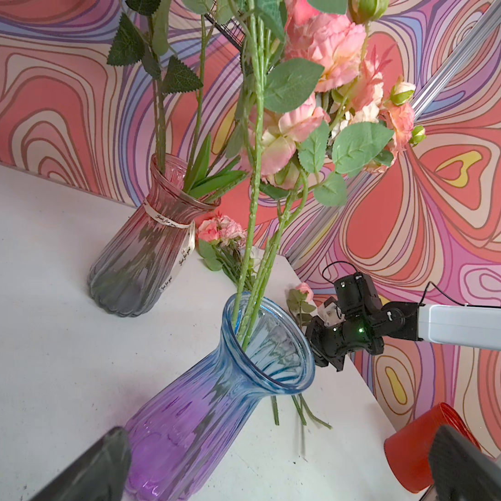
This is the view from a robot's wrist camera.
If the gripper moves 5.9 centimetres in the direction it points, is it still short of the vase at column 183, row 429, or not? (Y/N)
Y
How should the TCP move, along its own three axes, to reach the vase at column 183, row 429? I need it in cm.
8.7 centimetres left, 16.3 centimetres down, 13.3 centimetres forward
